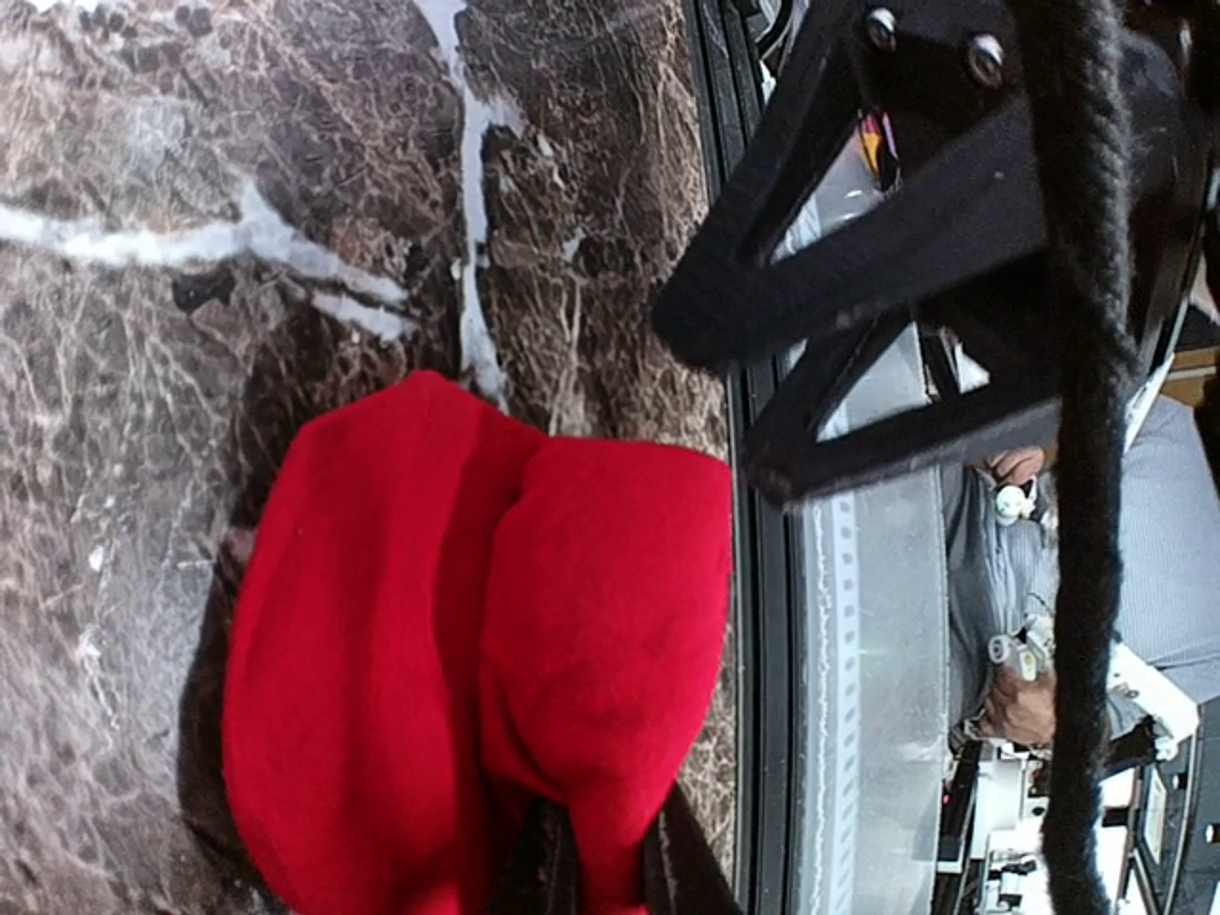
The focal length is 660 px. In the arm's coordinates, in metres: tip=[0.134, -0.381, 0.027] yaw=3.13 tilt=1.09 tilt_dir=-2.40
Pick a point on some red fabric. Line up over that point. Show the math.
Red fabric: pixel (481, 624)
Going straight down, the gripper lands at: (535, 788)
Error right in the image ≈ -0.019 m
Error up in the image ≈ 0.028 m
Image right, in the arm's axes = (cos(yaw), sin(yaw)) = (cos(3.13), sin(3.13)) = (-1.000, 0.012)
Image up, in the arm's axes = (-sin(yaw), cos(yaw)) = (-0.012, -1.000)
Move = error right × image right + error up × image up = -0.019 × (-1.000, 0.012) + 0.028 × (-0.012, -1.000) = (0.019, -0.028) m
New position = tip + move = (0.134, -0.381) + (0.019, -0.028) = (0.153, -0.409) m
Length of the move = √(0.019² + (-0.028)²) = 0.034 m
Lined up to begin with (within 0.02 m)? 0.034 ≥ 0.02, so no
